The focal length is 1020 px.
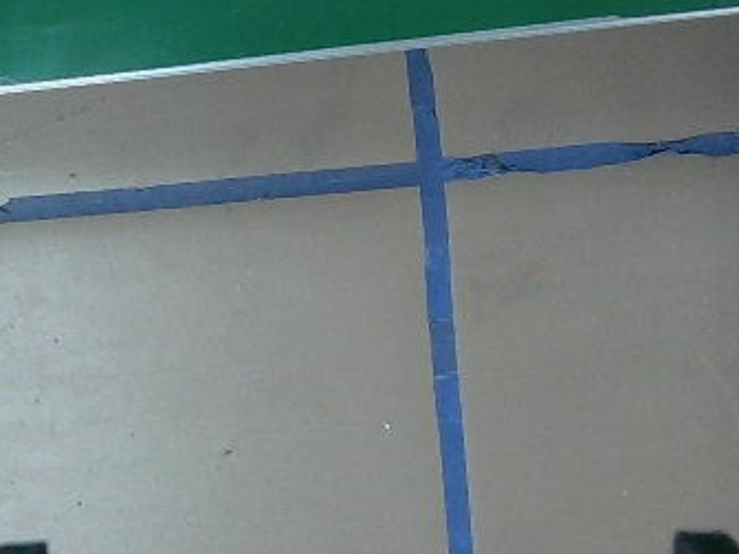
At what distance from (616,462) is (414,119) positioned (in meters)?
0.164

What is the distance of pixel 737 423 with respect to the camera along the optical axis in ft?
1.431

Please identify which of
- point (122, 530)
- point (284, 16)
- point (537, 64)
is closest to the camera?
point (284, 16)

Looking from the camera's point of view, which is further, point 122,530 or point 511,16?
point 122,530

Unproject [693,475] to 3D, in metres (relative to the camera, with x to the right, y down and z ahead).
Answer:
(0.132, 0.081, 0.439)

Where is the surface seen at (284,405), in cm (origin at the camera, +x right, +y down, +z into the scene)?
(-3.5, 5.3, 42.7)

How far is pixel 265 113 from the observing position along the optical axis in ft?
1.332

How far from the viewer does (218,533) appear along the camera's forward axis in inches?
17.14

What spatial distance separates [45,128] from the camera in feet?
1.322

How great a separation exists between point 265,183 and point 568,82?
127mm

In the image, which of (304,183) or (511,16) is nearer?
(511,16)

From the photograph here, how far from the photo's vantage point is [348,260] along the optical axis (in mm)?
418

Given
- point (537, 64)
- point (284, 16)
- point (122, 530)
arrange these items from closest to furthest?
point (284, 16), point (537, 64), point (122, 530)

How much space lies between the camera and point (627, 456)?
437mm

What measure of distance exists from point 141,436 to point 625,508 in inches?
7.96

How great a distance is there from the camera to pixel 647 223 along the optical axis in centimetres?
42.0

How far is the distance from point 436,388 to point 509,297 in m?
0.047

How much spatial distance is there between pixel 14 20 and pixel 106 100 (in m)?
0.074

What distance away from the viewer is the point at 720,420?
1.430 ft

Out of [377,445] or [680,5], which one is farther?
[377,445]

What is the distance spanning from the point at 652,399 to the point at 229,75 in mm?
216

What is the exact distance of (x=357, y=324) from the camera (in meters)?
0.423

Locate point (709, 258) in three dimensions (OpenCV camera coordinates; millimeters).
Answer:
(135, -8, 424)
